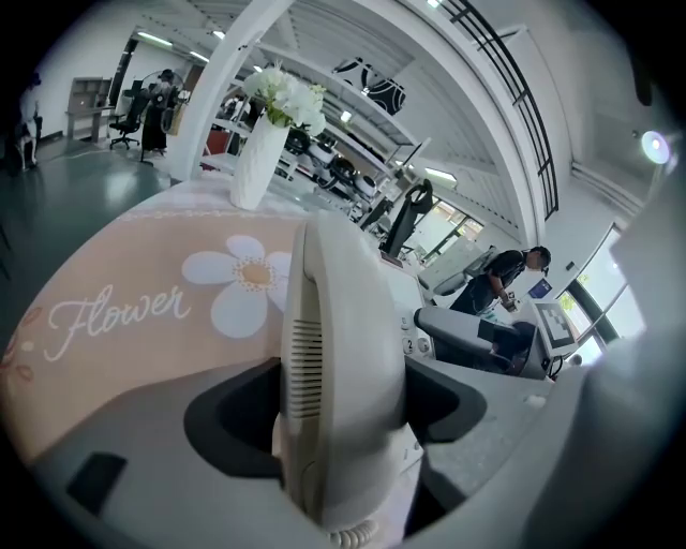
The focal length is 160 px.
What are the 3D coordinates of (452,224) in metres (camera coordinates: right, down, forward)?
(3.235, -1.493, 4.010)

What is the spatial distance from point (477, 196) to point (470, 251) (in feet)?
4.816

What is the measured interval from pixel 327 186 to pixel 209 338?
64.06 inches

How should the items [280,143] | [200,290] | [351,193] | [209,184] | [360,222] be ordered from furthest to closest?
[360,222] > [351,193] > [209,184] > [280,143] > [200,290]

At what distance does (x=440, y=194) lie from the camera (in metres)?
4.334

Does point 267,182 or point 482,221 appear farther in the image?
point 482,221

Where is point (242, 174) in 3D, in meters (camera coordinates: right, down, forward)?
(-0.179, -0.188, 0.242)

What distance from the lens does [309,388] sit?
0.079m

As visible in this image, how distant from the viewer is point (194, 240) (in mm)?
177

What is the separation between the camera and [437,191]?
14.526 ft

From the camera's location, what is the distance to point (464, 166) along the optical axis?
221.1 centimetres

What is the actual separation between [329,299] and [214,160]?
7.236 ft

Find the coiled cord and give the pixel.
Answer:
[351, 534]

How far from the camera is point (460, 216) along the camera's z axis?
384.8 cm

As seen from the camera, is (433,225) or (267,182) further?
(433,225)

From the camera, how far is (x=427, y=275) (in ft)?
12.465

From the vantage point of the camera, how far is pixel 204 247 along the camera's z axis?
181 millimetres

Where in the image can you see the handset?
(341, 353)

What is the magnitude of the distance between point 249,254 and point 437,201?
5797 millimetres
